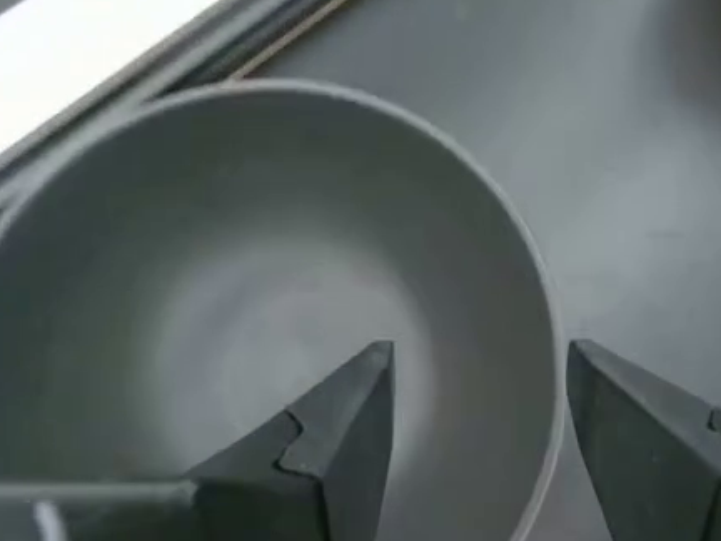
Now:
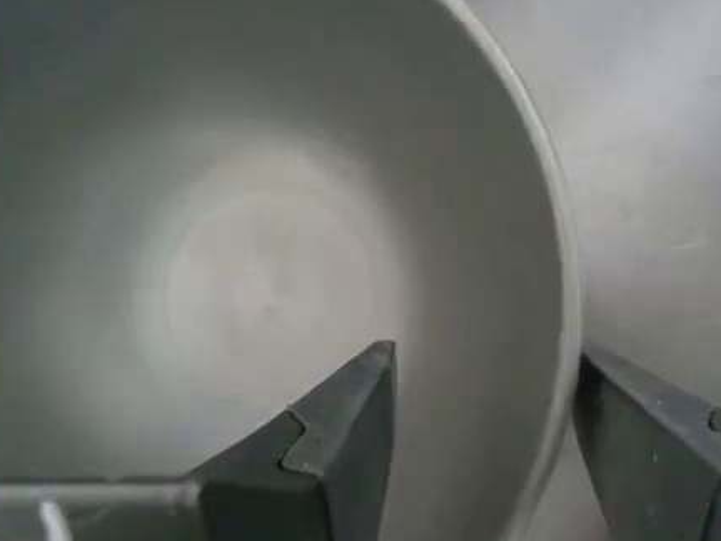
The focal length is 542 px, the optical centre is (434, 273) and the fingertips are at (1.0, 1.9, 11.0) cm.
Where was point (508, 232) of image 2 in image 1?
[504, 323]
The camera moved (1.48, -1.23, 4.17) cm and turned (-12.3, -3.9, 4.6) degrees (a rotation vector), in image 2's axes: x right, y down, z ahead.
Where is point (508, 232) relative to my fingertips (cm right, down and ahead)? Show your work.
In image 1: (504, 323)
Lens distortion: small
Without the rotation = (504, 323) rotated by (12.3, 3.9, -4.6) degrees = (542, 199)
Shift in x = 542 − 508 = 34 px
Pixels from centre = 542 − 434 = 108 px
Depth = (focal length × move right − pixels from centre × move ahead) ÷ shift = (542 × 1.48 − 108 × 4.17) ÷ 34 = (802.16 − 450.36) ÷ 34 = 351.8 ÷ 34 = 10.3 cm
Right of the camera = (x − centre x) × depth ÷ focal length = (508 − 434) × 10.3 ÷ 542 = 1.4 cm
Down from the camera = (y − centre y) × depth ÷ focal length = (232 − 273) × 10.3 ÷ 542 = -0.8 cm
Offset = (right, down, depth) − fingertips = (1.4, -0.8, 10.3) − (1.0, 1.9, 11.0) = (0.4, -2.7, -0.7) cm
If I closed now, would that point be between the fingertips? no
